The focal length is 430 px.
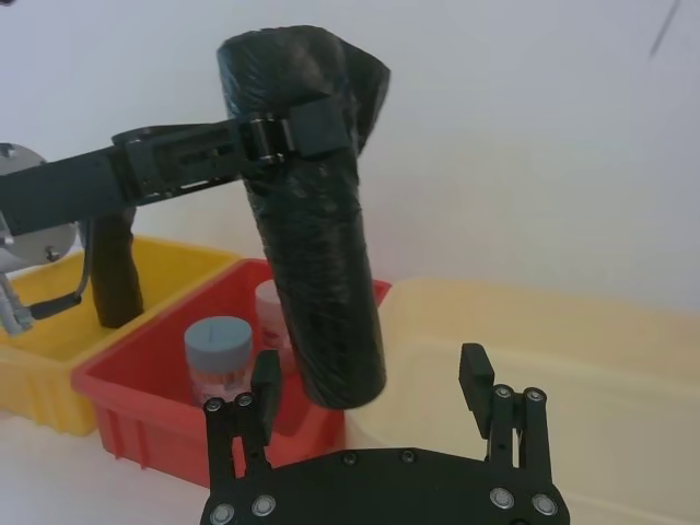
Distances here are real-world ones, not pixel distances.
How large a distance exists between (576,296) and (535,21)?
0.25 metres

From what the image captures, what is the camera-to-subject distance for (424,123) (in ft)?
1.40

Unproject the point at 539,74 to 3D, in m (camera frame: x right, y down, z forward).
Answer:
(0.169, -0.165, 0.374)

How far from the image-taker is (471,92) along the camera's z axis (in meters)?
0.40

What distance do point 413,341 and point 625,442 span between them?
7.82 inches

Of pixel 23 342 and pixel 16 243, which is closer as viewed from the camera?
pixel 16 243

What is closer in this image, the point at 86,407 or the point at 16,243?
the point at 16,243

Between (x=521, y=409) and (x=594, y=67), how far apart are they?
1.106 feet

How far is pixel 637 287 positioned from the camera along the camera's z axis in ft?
1.39

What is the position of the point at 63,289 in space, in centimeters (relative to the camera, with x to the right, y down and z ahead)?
(-31.9, 3.0, 48.2)

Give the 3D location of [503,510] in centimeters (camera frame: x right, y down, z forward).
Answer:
(3.7, 5.9, 10.2)

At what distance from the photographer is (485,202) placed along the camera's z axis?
441 mm

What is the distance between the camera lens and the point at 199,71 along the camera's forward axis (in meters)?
0.48

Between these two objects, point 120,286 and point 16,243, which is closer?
point 16,243

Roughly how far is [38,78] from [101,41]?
126mm

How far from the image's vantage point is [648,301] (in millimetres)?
423

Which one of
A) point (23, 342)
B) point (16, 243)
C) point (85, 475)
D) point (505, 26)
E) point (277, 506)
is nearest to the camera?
point (277, 506)

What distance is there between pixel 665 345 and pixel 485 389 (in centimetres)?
34.2

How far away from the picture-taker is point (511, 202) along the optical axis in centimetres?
43.2

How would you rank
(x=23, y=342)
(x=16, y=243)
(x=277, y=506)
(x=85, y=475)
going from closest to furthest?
(x=277, y=506) → (x=16, y=243) → (x=85, y=475) → (x=23, y=342)

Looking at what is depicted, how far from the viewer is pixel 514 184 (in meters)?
0.42

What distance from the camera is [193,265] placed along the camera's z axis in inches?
19.99

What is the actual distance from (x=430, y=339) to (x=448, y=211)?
0.14 meters
